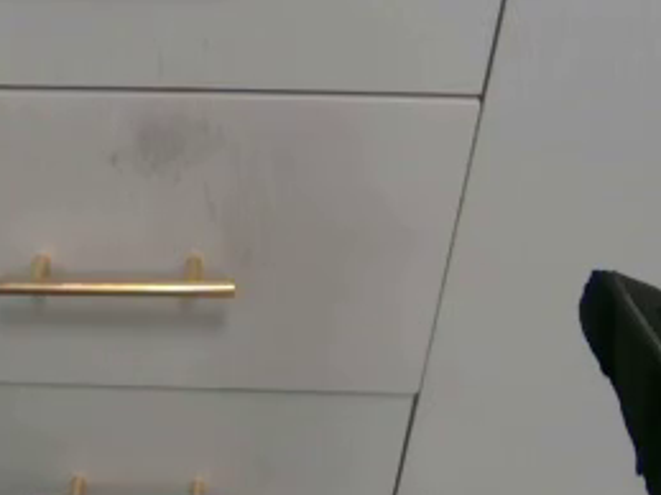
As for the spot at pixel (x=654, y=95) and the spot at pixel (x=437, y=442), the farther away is the spot at pixel (x=437, y=442).
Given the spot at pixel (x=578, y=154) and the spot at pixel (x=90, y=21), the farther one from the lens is the spot at pixel (x=578, y=154).
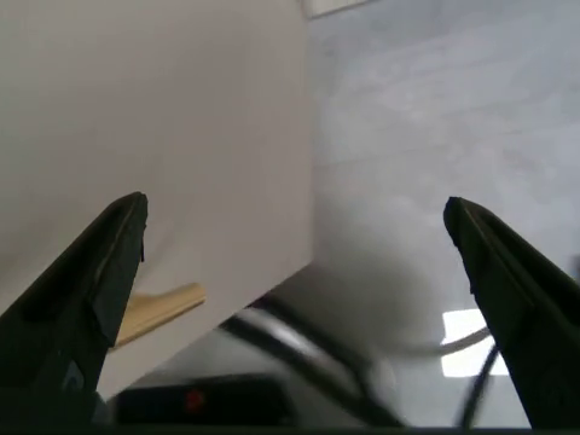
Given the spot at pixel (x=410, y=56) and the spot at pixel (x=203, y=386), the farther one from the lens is the spot at pixel (x=410, y=56).
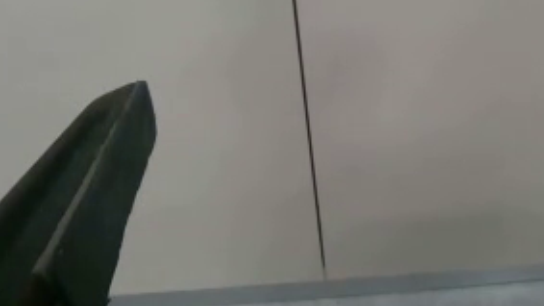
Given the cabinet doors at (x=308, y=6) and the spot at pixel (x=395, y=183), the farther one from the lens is the spot at pixel (x=395, y=183).
